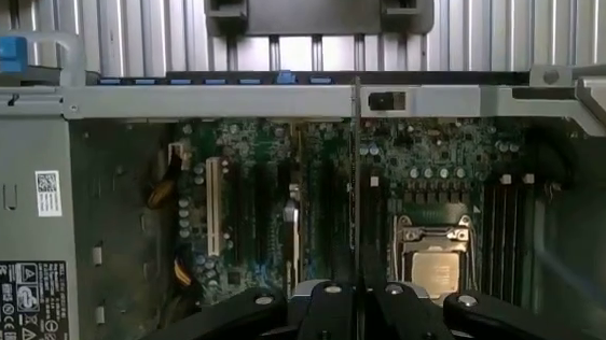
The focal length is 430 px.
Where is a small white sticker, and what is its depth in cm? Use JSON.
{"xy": [49, 193], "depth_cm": 23.3}
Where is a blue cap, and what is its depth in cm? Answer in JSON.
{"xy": [12, 54], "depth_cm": 23.0}
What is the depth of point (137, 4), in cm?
38.6
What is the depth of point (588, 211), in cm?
30.9
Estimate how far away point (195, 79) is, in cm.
37.6
